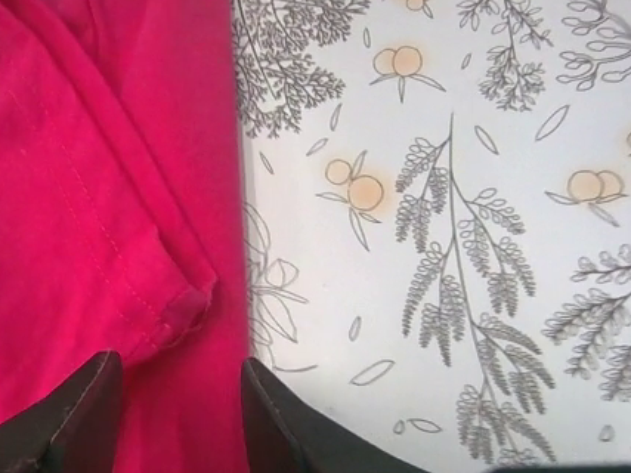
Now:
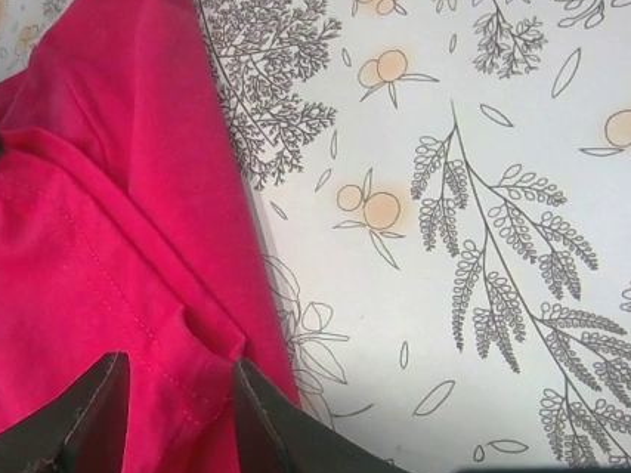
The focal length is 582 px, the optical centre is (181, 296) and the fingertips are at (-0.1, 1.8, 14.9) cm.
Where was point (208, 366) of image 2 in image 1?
[181, 295]
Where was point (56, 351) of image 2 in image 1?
[1, 239]
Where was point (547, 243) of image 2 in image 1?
[499, 263]
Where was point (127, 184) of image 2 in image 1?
[120, 86]
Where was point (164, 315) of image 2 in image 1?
[135, 232]
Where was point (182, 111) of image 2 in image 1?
[196, 34]
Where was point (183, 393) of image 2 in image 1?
[148, 315]
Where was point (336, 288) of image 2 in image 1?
[306, 252]
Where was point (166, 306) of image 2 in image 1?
[138, 224]
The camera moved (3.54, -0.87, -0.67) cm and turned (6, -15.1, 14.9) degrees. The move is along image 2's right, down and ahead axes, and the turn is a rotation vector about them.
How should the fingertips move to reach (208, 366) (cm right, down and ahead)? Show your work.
Match in image 1: (181, 295)
Lens distortion: small
Corrected for the turn = (181, 295) rotated by (-6, 15.1, -14.9) degrees = (345, 336)
Disparity in x = 345 - 208 = 137 px
Pixels from centre = 345 - 181 = 164 px
Depth = (focal length · move right - pixels from centre · move ahead) / disparity = (582 · 3.54 - 164 · (-0.67)) / 137 = (2060.28 - (-109.88)) / 137 = 2170.16 / 137 = 15.8 cm
Right of the camera = (x - centre x) · depth / focal length = (208 - 181) · 15.8 / 582 = 0.7 cm
Down from the camera = (y - centre y) · depth / focal length = (366 - 296) · 15.8 / 582 = 1.9 cm
From the fingertips = (right, down, depth) - fingertips = (0.7, 1.9, 15.8) - (-0.1, 1.8, 14.9) = (0.8, 0.1, 0.9) cm
If I closed now, would that point be between the fingertips? yes
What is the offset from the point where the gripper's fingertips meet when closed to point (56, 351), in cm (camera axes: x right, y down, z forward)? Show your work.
Match in image 1: (1, 239)
Lens distortion: small
Corrected for the turn = (1, 239) rotated by (-6, 15.1, -14.9) degrees = (158, 328)
Disparity in x = 158 - 56 = 102 px
Pixels from centre = 158 - 181 = -23 px
Depth = (focal length · move right - pixels from centre · move ahead) / disparity = (582 · 3.54 - (-23) · (-0.67)) / 102 = (2060.28 - 15.41) / 102 = 2044.87 / 102 = 20.0 cm
Right of the camera = (x - centre x) · depth / focal length = (56 - 181) · 20.0 / 582 = -4.3 cm
Down from the camera = (y - centre y) · depth / focal length = (351 - 296) · 20.0 / 582 = 1.9 cm
From the fingertips = (right, down, depth) - fingertips = (-4.3, 1.9, 20.0) - (-0.1, 1.8, 14.9) = (-4.2, 0.1, 5.1) cm
If I closed now, would that point be between the fingertips? no
